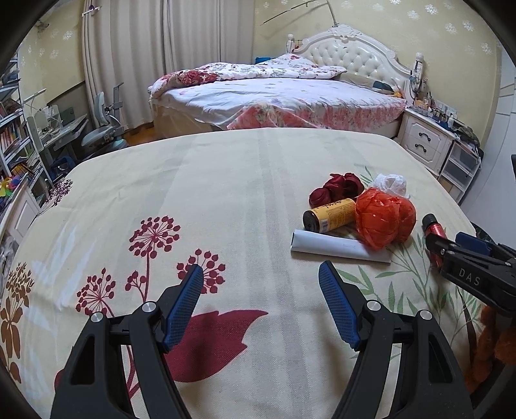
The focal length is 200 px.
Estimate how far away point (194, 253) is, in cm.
15.9
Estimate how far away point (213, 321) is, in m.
0.119
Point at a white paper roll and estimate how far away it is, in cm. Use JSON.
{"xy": [307, 242], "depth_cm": 15.2}
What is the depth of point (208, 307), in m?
0.126
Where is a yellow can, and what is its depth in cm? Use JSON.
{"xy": [328, 217], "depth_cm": 16.0}
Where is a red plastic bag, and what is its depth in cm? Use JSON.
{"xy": [386, 219], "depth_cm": 13.2}
